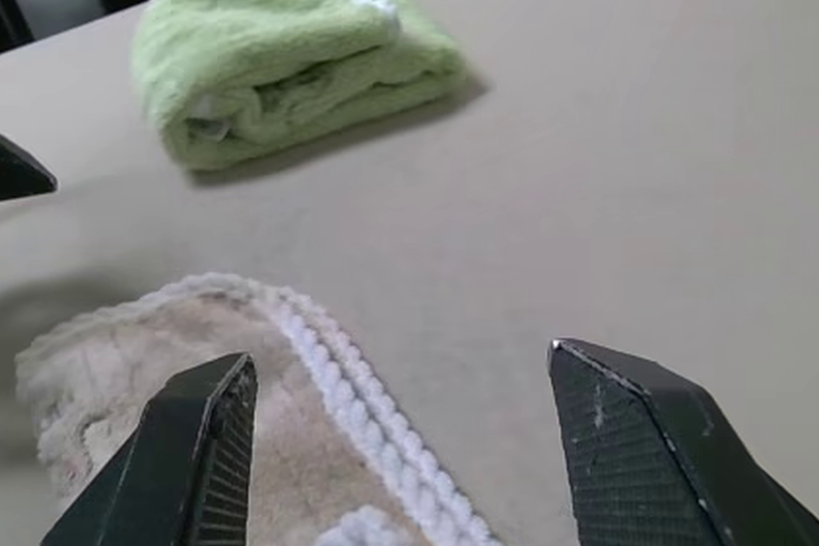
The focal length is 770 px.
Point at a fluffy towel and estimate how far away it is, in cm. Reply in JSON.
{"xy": [274, 53], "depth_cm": 36.9}
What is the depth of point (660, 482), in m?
0.071
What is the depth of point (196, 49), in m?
0.374
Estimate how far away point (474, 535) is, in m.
0.208
